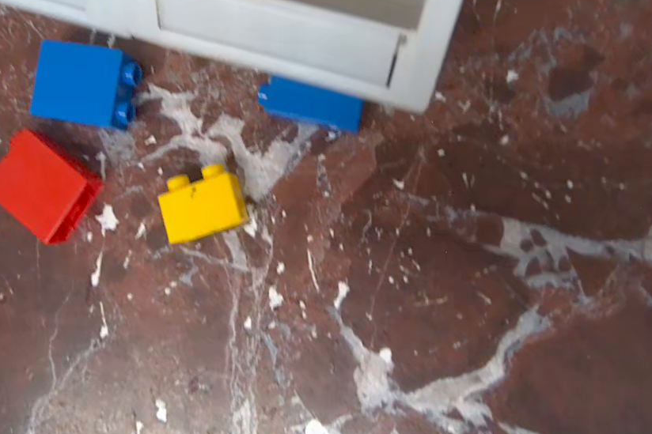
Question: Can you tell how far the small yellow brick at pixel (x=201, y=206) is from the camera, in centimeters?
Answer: 21.9 cm

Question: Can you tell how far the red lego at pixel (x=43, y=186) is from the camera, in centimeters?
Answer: 23.0 cm

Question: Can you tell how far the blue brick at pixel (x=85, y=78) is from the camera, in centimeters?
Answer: 23.1 cm

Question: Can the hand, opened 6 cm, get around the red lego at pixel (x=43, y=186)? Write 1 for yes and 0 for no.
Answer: 1

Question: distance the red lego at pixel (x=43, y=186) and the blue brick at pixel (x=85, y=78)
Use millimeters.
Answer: 47 mm

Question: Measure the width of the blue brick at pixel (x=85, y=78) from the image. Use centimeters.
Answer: 4.3 cm

